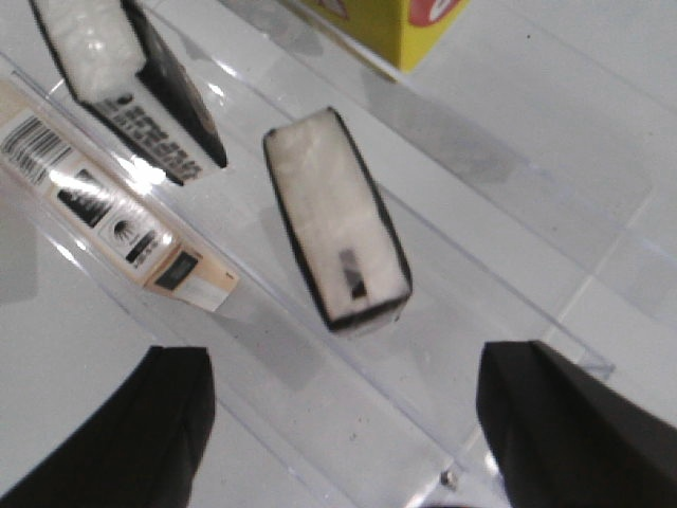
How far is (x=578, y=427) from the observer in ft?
0.282

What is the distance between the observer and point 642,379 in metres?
0.262

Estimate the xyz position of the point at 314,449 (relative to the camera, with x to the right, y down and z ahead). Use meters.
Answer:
(-0.010, 0.105, 0.264)

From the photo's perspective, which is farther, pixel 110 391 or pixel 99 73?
pixel 110 391

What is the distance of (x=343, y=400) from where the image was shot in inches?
10.57

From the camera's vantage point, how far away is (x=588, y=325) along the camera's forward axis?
0.270m

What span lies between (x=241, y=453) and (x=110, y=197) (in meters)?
0.143

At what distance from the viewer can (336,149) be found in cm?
13.9

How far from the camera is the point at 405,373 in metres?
0.270

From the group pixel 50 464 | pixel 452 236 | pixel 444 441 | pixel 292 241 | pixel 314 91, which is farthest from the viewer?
pixel 314 91

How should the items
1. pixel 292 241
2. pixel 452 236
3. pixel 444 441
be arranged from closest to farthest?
pixel 292 241, pixel 444 441, pixel 452 236

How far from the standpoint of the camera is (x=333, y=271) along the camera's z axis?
0.132 meters

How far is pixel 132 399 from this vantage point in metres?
0.092

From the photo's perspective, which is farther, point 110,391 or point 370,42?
point 370,42

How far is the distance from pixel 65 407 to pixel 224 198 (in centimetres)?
13.9

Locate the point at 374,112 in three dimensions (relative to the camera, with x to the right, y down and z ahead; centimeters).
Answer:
(2.4, -7.6, 30.8)

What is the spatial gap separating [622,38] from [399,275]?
268 millimetres

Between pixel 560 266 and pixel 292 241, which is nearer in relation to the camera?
pixel 292 241

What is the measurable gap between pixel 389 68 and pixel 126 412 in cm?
26.4

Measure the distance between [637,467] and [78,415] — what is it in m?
0.277

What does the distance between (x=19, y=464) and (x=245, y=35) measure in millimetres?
271

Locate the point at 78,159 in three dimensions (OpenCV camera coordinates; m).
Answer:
(-0.105, -0.034, 0.215)

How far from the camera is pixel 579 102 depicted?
0.301m
